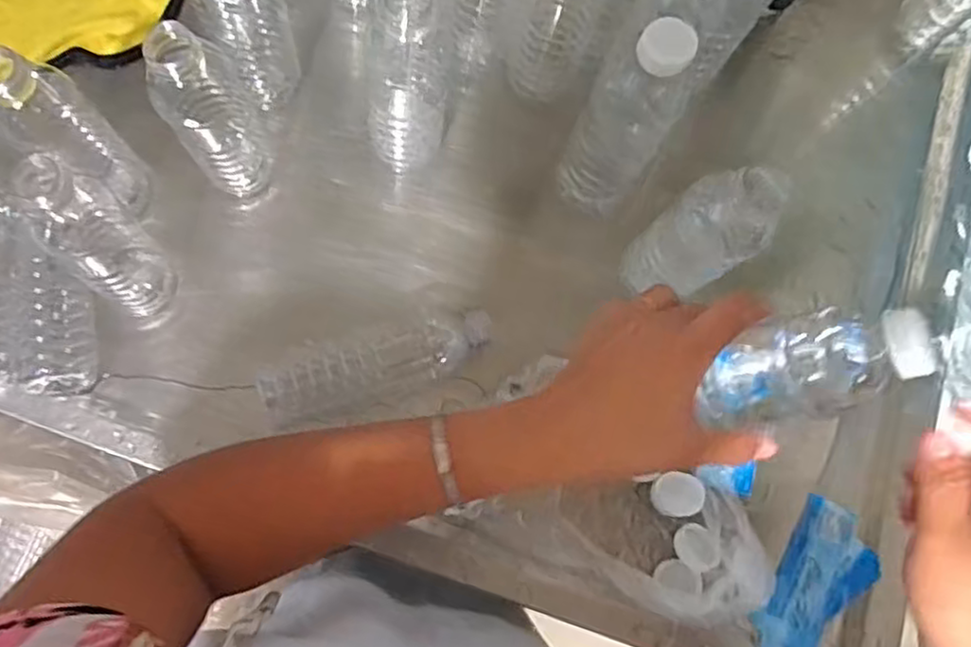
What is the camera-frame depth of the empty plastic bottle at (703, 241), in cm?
43.3
